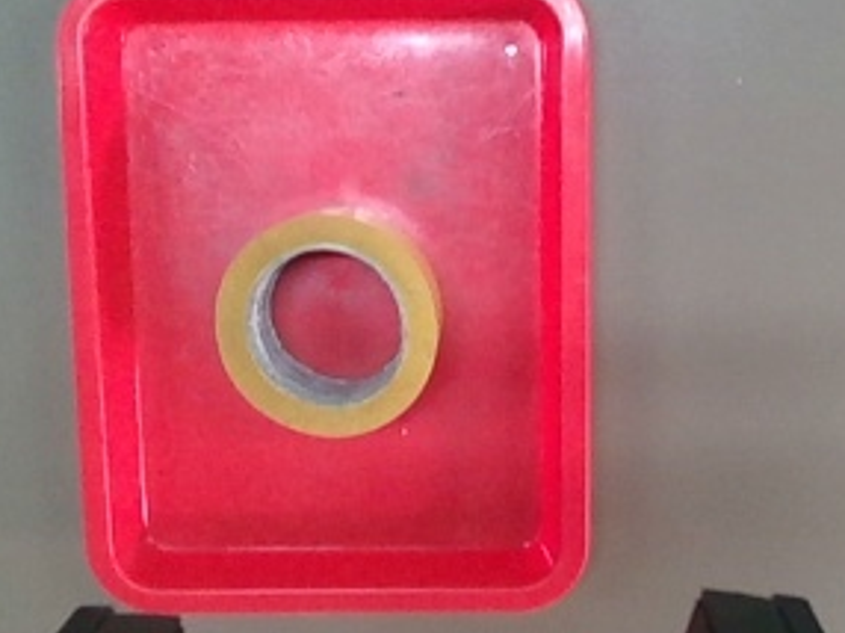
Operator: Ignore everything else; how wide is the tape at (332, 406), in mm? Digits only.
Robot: 110
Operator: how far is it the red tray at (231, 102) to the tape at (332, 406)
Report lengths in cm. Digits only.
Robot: 16.8
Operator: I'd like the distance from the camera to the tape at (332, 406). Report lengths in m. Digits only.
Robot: 0.573
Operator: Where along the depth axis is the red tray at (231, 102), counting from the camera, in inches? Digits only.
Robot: 23.6
